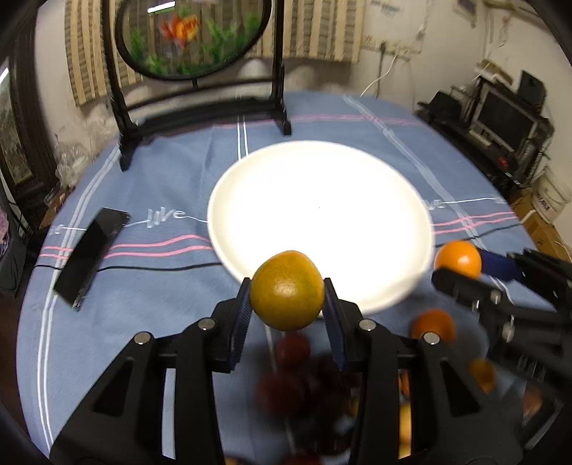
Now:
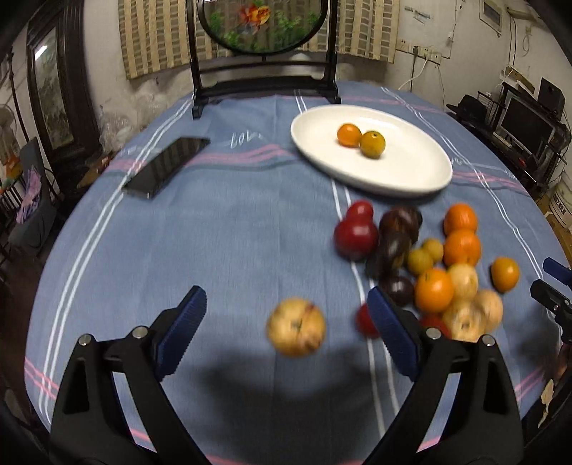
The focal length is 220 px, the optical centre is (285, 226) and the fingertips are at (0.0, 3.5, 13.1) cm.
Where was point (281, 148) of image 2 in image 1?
[199, 235]
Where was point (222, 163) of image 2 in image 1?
[137, 259]
